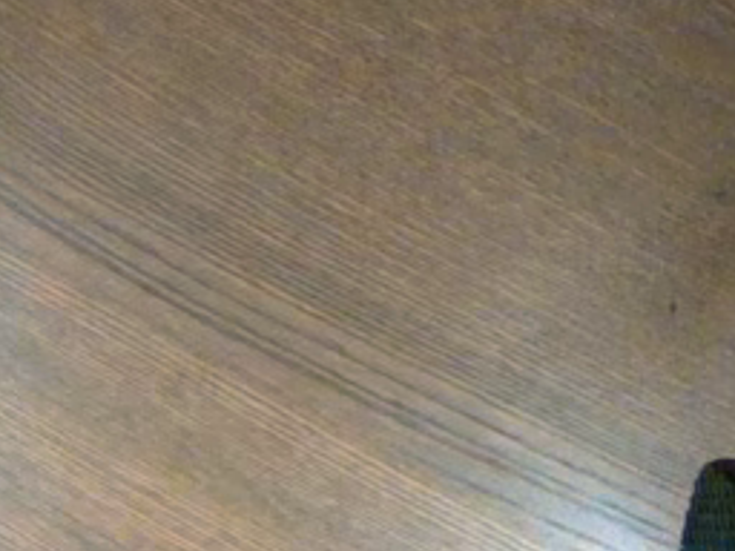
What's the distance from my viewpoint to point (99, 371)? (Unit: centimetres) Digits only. 31.7
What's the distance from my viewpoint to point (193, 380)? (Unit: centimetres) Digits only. 31.7
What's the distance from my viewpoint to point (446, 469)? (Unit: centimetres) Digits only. 32.2
